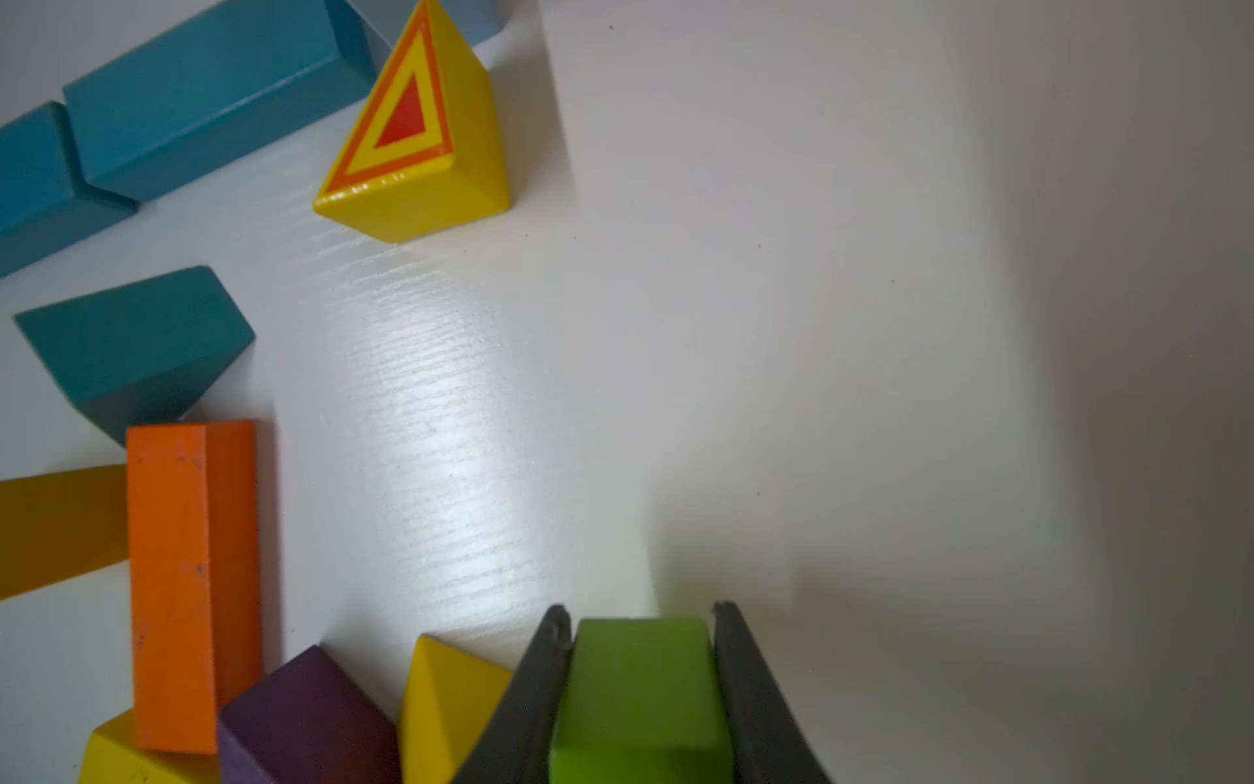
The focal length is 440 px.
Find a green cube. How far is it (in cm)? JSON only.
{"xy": [642, 720], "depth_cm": 7.0}
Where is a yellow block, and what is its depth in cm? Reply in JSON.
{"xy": [415, 178], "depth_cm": 10.1}
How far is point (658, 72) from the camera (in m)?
0.120
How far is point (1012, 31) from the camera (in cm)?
11.0
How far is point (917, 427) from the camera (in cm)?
11.4
